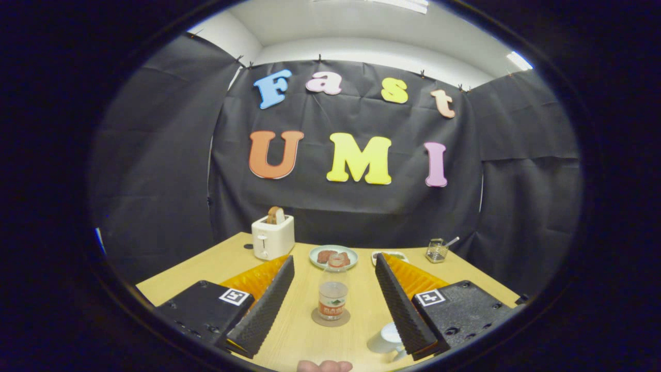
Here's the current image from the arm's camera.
Operator: Can you tell how far pixel (285,208) is from the camera? Report lengths in cm. Reply in plain English.
Robot: Somewhere near 85.2 centimeters.
Operator: What's the distance to the round brown coaster at pixel (344,318) from the camera position? Report lengths in cm. Reply in plain English.
Robot: About 30.5 centimeters from the camera.
Operator: Could you figure out which of pixel (384,201) and the wooden table at pixel (206,266) is farther away? Reply in plain English.
Robot: It's pixel (384,201).
Operator: I want to know how far the white toaster at pixel (272,237) is from the camera. Report lengths in cm. Reply in plain English.
Robot: Maybe 55.9 centimeters.
Operator: I want to know how far pixel (294,301) is from the camera. Report lengths in cm. Reply in plain English.
Robot: Looks like 35.5 centimeters.
Operator: how far is it the white toaster at pixel (272,237) to the round brown coaster at pixel (344,318)
Report lengths in cm. Reply in plain English.
Robot: roughly 39.2 centimeters
